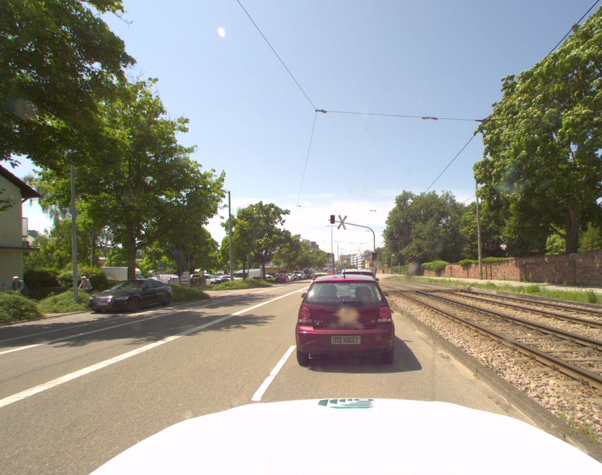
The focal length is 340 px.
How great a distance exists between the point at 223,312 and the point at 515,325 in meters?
9.99

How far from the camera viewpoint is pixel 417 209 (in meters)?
67.6

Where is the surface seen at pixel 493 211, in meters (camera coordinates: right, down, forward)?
(15.40, -2.10, 25.78)

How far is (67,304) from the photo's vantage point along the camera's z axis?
16.6 metres

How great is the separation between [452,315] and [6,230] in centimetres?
2428

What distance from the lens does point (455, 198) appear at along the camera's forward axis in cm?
6859

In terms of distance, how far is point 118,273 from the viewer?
54.0 m

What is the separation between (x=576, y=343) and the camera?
6.13 metres

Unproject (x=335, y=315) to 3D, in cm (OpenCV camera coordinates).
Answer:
(56, 121, 521)

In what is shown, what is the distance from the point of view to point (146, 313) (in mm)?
15909

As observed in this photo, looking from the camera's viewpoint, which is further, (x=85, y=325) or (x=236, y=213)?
(x=236, y=213)

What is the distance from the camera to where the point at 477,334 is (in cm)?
749

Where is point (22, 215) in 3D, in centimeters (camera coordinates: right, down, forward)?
(-1623, -116, 2262)

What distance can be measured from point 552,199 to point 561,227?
633 centimetres

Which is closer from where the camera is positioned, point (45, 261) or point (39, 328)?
point (39, 328)

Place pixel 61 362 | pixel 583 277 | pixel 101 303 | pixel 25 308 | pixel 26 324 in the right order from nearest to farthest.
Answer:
1. pixel 61 362
2. pixel 26 324
3. pixel 25 308
4. pixel 101 303
5. pixel 583 277

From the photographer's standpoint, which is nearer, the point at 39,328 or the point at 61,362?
the point at 61,362

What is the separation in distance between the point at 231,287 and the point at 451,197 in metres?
50.8

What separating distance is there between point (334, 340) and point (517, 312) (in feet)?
29.6

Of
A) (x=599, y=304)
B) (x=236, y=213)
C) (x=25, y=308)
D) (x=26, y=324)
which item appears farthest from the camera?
(x=236, y=213)

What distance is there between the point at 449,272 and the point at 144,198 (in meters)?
41.6

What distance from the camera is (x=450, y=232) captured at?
63746 millimetres

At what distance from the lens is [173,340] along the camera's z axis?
26.1ft
